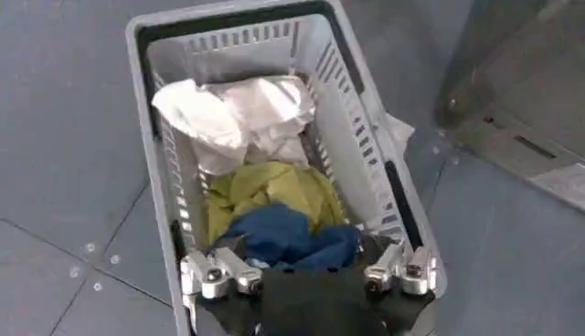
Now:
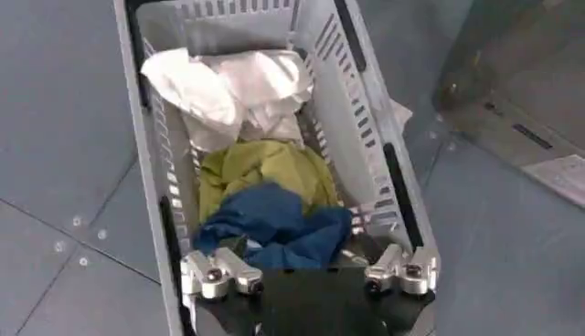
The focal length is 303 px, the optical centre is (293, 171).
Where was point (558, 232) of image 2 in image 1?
[572, 243]
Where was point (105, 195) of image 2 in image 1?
[118, 221]
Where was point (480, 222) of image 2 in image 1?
[489, 235]
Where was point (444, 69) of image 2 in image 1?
[443, 85]
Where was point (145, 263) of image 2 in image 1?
[156, 287]
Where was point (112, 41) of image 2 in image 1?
[124, 73]
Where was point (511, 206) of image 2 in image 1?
[520, 218]
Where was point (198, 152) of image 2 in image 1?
[207, 176]
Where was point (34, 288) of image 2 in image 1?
[49, 315]
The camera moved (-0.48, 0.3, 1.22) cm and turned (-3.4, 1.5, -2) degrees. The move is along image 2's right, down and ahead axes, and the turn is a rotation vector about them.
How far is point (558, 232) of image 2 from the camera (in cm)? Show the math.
Same point in image 1: (572, 243)
Lens distortion: small
With the camera's turn undone = (572, 243) rotated by (3.4, -1.5, 2) degrees = (552, 232)
Disparity in x = 552 - 558 = -6 px, too small to triangulate
Depth by eye: about 62.2 cm
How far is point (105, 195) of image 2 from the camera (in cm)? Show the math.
Same point in image 1: (118, 221)
Lens distortion: small
With the camera's turn undone = (118, 221) rotated by (3.4, -1.5, 2) degrees = (107, 197)
Disparity in x = 107 - 105 = 2 px, too small to triangulate
Depth by eye: about 51.4 cm
